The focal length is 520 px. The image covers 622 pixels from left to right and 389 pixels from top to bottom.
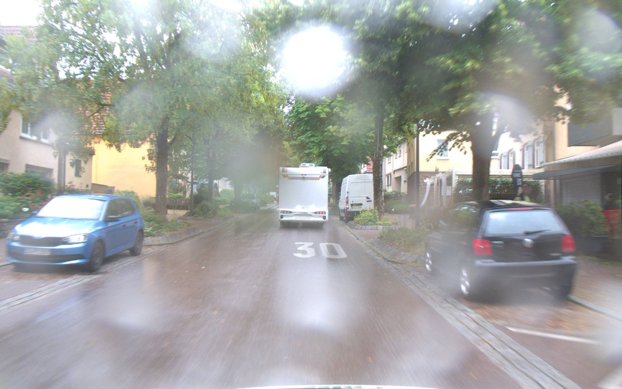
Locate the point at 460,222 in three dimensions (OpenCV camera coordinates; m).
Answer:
(2.06, 0.42, 7.47)

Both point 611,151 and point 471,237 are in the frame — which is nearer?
point 471,237

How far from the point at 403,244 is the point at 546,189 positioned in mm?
13074

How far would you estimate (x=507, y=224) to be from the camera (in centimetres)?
752

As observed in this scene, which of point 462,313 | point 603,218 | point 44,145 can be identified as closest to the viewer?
point 462,313

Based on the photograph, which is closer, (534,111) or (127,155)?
(534,111)

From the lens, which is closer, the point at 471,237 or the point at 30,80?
the point at 471,237

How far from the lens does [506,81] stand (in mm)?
9486

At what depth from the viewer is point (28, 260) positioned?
9.75 m

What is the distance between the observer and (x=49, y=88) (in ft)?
56.7

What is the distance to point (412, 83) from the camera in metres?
10.4

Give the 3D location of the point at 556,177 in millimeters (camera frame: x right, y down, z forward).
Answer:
(10396, -580, 22628)

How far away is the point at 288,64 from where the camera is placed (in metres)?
13.7

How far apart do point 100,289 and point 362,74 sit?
6130mm

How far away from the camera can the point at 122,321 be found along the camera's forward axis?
6.36 metres

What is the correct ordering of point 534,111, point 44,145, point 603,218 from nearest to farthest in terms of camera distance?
point 534,111
point 603,218
point 44,145

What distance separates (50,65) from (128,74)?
242cm

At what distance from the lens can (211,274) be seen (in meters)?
9.89

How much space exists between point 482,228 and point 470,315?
1.30 metres

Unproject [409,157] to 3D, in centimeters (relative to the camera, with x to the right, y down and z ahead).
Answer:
(785, -271, 4405)

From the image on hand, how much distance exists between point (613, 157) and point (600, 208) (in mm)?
1221

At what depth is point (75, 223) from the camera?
10230 mm

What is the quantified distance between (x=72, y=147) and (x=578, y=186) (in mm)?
21923
